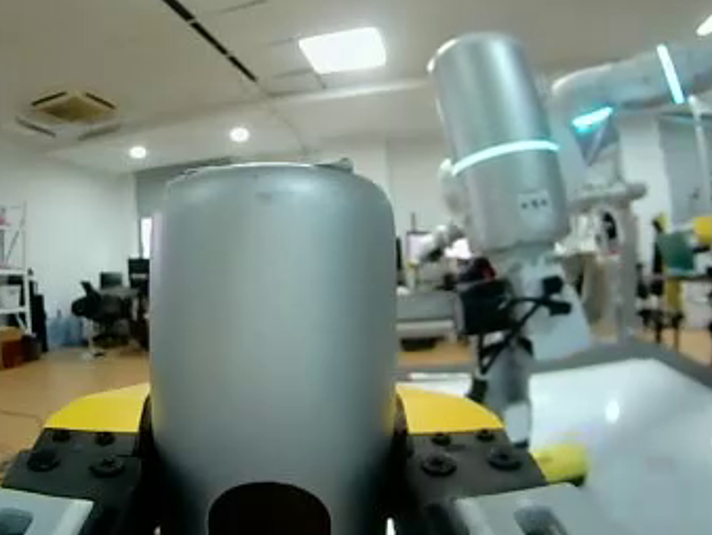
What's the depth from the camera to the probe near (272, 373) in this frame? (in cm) 7.5 cm
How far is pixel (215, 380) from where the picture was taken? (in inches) 2.9 in
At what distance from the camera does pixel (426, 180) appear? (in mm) 4962 mm
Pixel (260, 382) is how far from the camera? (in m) 0.075 m
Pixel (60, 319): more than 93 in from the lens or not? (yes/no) yes
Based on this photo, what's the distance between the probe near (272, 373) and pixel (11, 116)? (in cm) 494.1 cm
